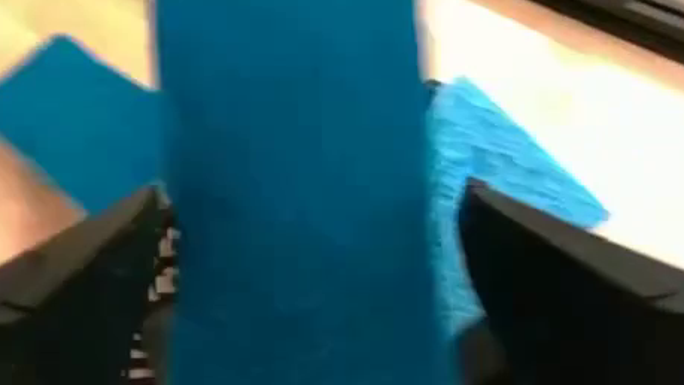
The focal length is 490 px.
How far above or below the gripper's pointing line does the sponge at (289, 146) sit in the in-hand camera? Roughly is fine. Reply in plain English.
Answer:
Around 18mm up, I think.
